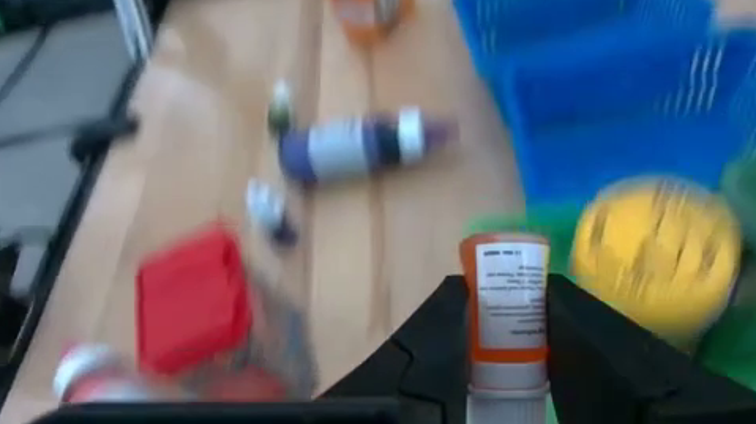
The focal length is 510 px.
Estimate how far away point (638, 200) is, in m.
0.169
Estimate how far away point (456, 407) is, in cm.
6.9
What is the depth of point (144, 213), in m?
0.368
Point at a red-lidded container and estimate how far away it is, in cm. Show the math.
Pixel: (199, 347)
Edges: (136, 320), (262, 310)
Span in the image = sqrt((262 - 136)^2 + (320 - 310)^2) = 126 px
Physical span ≈ 5.0 cm
Distance from the camera = focal length * physical span / span in the image = 510 * 5.0 / 126 = 20.2 cm
